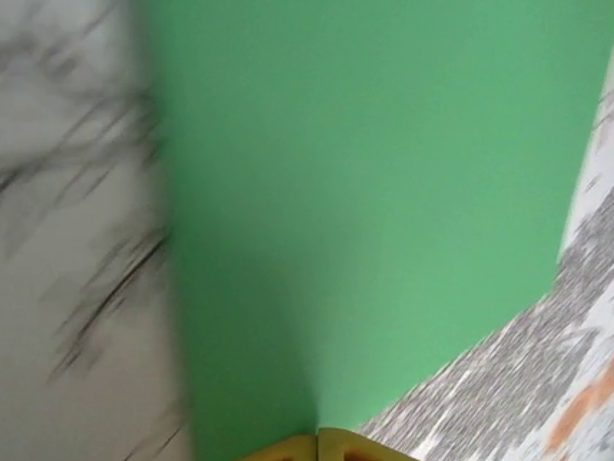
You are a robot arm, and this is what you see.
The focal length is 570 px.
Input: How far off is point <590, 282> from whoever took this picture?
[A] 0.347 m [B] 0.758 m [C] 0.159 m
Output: [C]
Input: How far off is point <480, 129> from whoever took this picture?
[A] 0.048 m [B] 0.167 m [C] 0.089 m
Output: [C]
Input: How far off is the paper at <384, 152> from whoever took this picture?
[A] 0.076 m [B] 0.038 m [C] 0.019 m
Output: [A]
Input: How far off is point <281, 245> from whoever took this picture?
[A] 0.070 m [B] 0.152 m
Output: [A]
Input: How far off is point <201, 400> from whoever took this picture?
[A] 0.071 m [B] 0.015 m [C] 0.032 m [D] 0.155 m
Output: [A]
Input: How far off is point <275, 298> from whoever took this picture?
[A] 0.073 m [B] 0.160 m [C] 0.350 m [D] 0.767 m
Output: [A]
